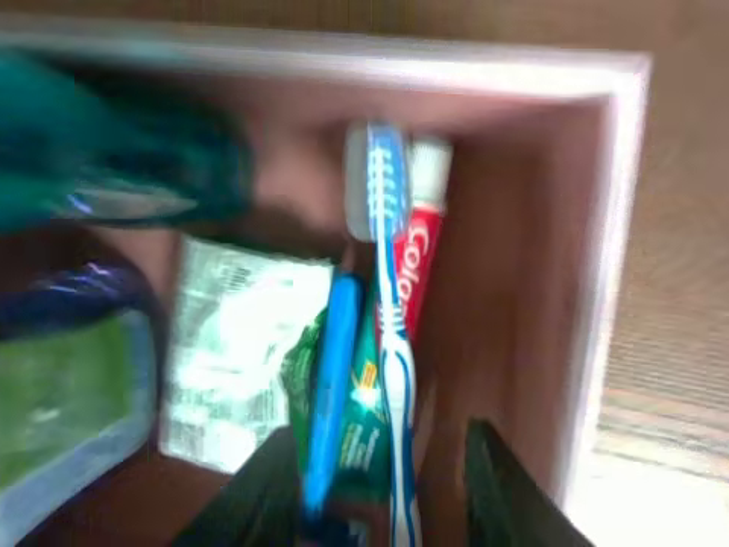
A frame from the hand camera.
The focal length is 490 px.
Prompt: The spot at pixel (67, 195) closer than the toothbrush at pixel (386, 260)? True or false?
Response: true

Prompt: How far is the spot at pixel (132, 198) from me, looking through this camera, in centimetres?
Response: 13.3 cm.

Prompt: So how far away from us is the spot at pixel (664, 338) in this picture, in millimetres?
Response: 191 mm from the camera.

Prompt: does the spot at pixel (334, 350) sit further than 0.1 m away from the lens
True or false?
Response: true

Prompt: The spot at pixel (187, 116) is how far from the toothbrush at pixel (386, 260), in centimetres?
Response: Roughly 8.0 cm in a straight line.

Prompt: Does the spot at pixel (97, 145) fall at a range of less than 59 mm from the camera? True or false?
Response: false

